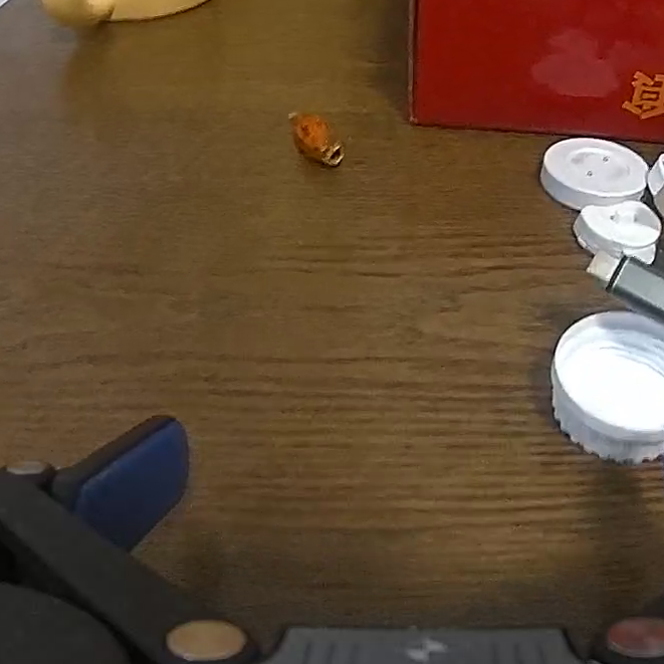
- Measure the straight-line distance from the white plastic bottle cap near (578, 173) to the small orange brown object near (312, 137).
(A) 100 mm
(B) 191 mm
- A
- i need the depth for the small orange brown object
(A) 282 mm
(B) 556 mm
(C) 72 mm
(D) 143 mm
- A
